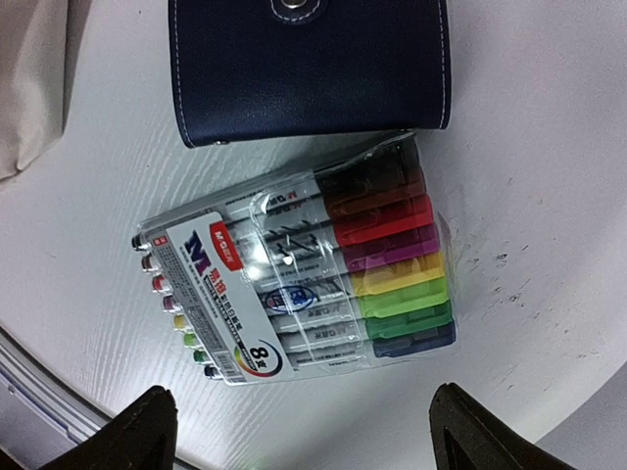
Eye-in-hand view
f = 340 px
[request] Which of point (479, 119) or point (112, 351) is the shorter distance from the camera?
[reply] point (479, 119)
[request] Work out which of point (349, 224) and point (264, 325) is closer to the camera.
[reply] point (349, 224)
[request] Camera distance of point (381, 88) (millimetres)?
[reply] about 106 mm
